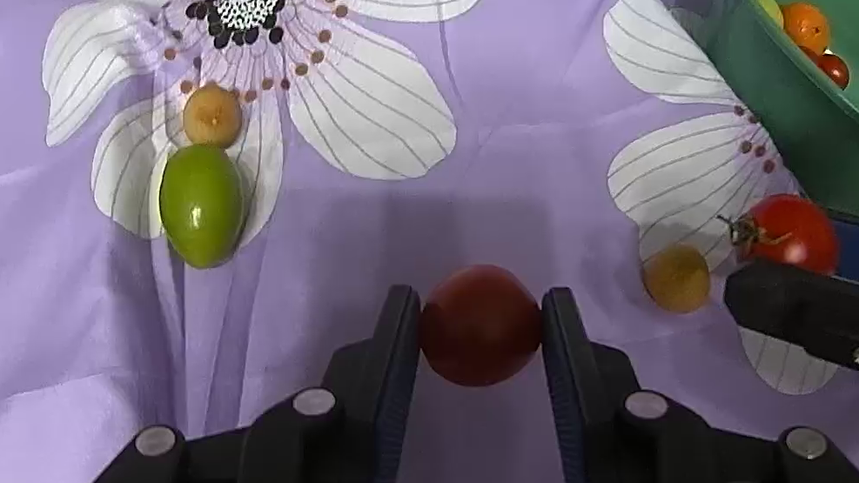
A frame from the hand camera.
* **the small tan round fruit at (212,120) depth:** 0.197 m.
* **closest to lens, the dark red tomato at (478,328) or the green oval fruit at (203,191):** The dark red tomato.
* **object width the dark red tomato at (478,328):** 0.028 m.
